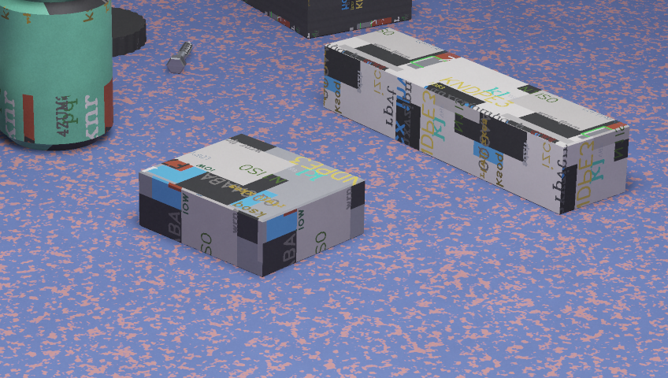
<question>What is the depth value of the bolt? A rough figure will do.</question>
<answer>1.4m</answer>
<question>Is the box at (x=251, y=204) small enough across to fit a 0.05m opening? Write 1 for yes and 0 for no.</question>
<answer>0</answer>
